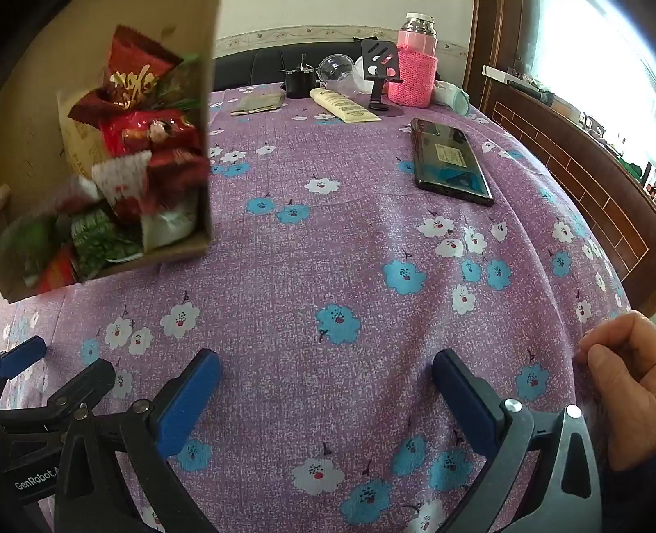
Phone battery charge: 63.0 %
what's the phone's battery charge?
63.0 %
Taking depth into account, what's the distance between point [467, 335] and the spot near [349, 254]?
Around 3.3 in, point to point.
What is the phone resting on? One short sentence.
The phone is lying on the purple floral tablecloth.
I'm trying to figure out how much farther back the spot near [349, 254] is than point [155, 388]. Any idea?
Close to 2.0 in.
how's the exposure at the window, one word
Overexposed
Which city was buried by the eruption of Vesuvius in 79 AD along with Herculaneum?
Pompeii
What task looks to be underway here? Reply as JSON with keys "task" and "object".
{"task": "holding or moving an open box over the table", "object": "box of packaged snacks"}
